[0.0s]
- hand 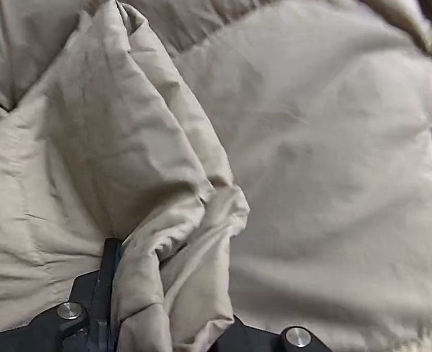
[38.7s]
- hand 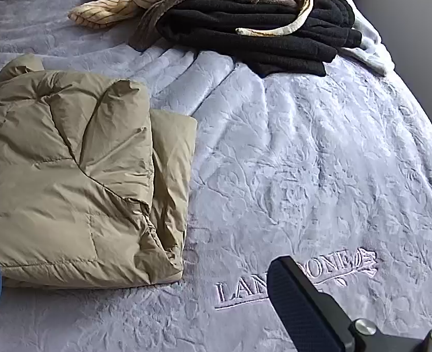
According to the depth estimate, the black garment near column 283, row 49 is 18.7 inches from the camera.
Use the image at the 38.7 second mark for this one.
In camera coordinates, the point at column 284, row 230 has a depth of 13.7 inches.
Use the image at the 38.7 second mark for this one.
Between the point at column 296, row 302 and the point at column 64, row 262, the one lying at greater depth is the point at column 64, row 262.
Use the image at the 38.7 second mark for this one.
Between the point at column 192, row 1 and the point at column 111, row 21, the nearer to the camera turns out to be the point at column 192, row 1.
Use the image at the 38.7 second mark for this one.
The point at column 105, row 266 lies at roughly 9.2 inches from the camera.
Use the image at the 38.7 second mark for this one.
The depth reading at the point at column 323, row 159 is 16.0 inches.
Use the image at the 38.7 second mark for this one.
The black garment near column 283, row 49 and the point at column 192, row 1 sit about 6.5 inches from each other.
